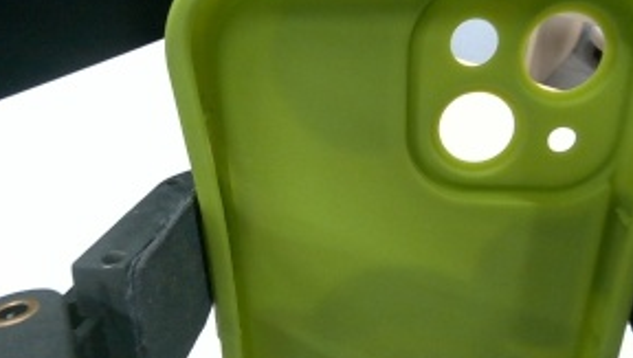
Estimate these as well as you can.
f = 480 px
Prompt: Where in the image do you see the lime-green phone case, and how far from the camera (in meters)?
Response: (418,229), 0.08 m

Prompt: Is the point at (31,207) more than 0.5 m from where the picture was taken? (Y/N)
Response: N.

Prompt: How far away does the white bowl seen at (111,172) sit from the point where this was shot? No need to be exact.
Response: I can't find the white bowl in this picture.

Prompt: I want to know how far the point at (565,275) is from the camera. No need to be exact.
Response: Its depth is about 0.08 m.

